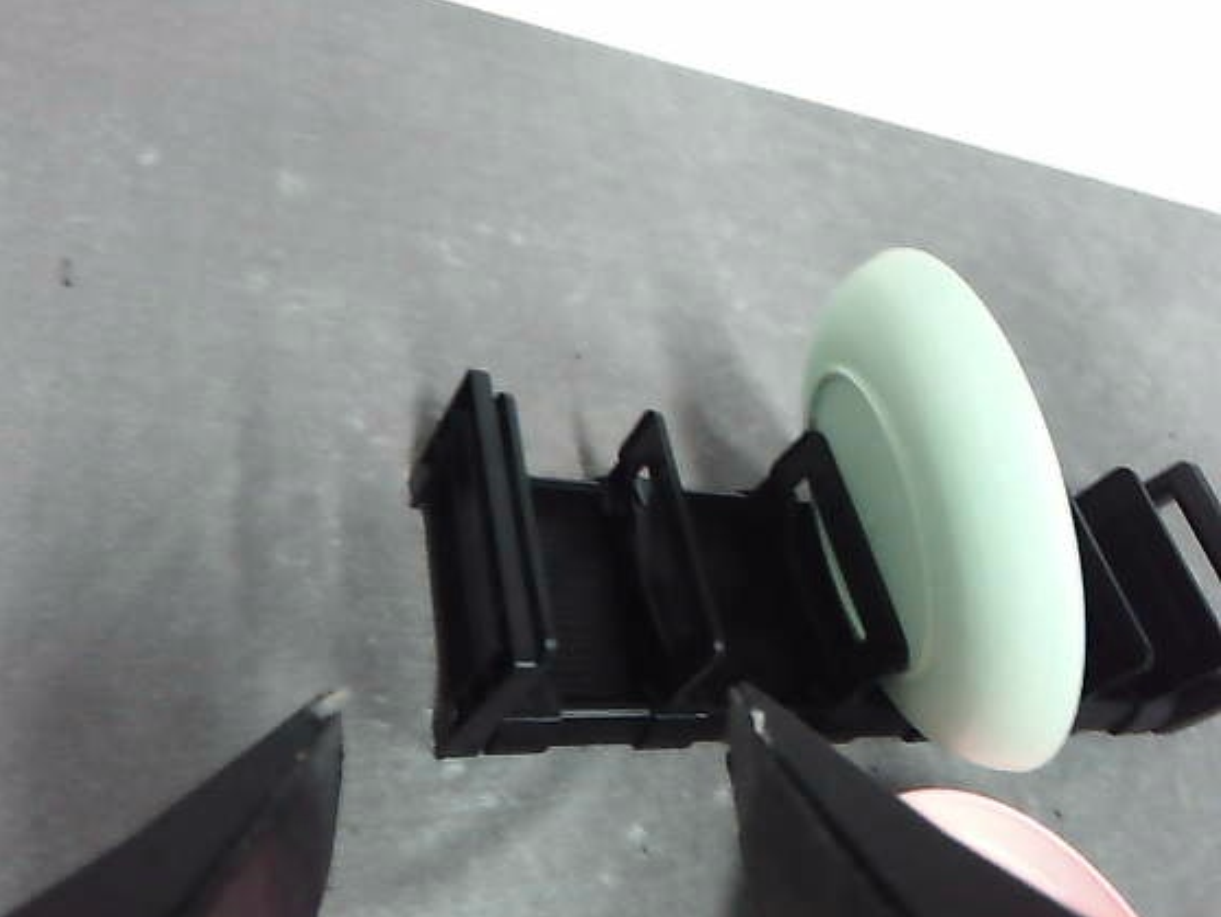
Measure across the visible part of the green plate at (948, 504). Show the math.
True size ≈ 18.6 cm
Edges: (877, 255), (1030, 769)
Apparent size = √((1030 - 877)² + (769 - 255)²) = 536 px
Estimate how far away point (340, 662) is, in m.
0.367
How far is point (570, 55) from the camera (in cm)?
66.9
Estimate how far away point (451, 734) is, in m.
0.352
